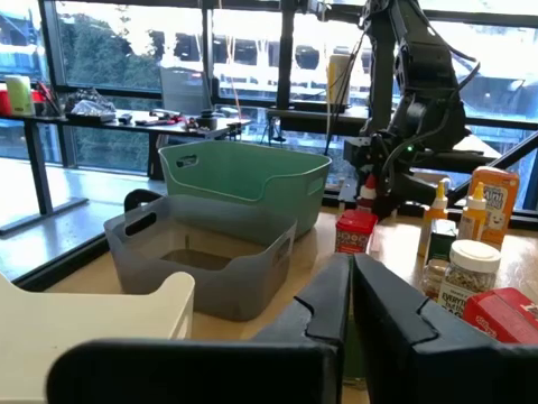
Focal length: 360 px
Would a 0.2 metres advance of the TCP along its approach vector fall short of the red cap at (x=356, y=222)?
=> yes
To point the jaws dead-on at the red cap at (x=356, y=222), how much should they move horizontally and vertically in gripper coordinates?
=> right by 0.044 metres, down by 0.123 metres
